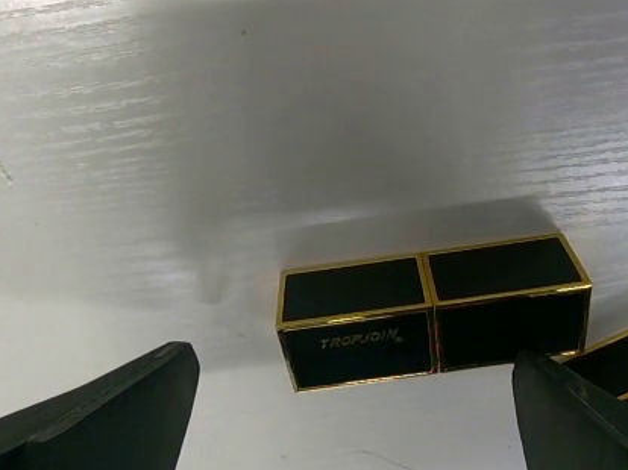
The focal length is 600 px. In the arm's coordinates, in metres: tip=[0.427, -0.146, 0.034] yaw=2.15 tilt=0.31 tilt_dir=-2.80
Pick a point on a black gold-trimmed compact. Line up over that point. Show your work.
Black gold-trimmed compact: at (352, 319)
Going straight down, the gripper lands at: (350, 360)
Gap right in the image ≈ 0.001 m
Gap up in the image ≈ 0.015 m
Image right, in the arm's axes = (cos(yaw), sin(yaw)) = (cos(2.15), sin(2.15)) = (-0.547, 0.837)
Image up, in the arm's axes = (-sin(yaw), cos(yaw)) = (-0.837, -0.547)
Move = gap right · image right + gap up · image up = 0.001 · (-0.547, 0.837) + 0.015 · (-0.837, -0.547) = (-0.013, -0.007) m
New position = tip + move = (0.427, -0.146) + (-0.013, -0.007) = (0.414, -0.153) m
Length of the move = √((-0.013)² + (-0.007)²) = 0.015 m
Lined up to begin with (within 0.02 m)? 0.015 < 0.02, so yes
